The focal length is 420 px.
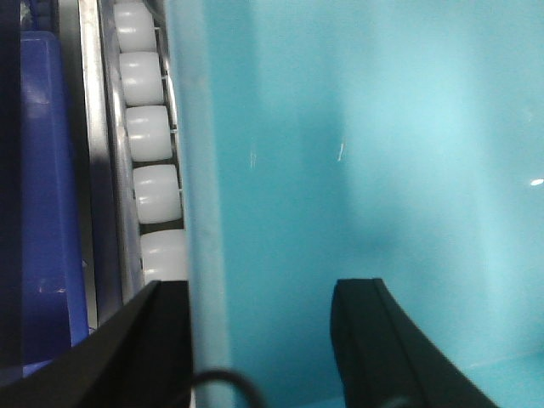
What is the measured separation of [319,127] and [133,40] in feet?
0.436

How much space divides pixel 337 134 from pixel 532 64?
10.2 cm

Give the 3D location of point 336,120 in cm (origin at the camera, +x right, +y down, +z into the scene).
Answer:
(3.6, -3.1, 20.1)

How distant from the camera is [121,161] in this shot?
242 millimetres

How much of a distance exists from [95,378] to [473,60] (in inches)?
8.16

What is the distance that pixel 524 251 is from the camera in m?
0.203

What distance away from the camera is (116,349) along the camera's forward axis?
0.257ft

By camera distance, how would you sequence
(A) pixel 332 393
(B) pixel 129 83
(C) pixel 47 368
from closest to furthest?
(C) pixel 47 368, (A) pixel 332 393, (B) pixel 129 83

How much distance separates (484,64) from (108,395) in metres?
0.210

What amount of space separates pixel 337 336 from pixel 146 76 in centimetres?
20.0

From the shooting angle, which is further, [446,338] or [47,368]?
[446,338]

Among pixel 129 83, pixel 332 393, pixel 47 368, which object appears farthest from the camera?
pixel 129 83

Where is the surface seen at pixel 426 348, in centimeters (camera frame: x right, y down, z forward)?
(3.2, 3.1, 8.2)

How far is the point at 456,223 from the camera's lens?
203 mm

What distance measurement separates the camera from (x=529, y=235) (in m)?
0.204

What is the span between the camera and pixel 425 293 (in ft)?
0.658

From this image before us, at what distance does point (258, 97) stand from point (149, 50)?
9.6cm

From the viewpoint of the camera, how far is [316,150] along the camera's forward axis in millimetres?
200

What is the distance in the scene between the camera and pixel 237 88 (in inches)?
7.85

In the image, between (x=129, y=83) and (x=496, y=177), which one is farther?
(x=129, y=83)

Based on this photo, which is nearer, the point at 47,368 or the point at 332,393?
the point at 47,368

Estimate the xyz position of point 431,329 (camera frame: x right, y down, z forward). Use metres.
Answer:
(0.080, 0.068, 0.199)

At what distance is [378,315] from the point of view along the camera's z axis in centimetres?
9.2
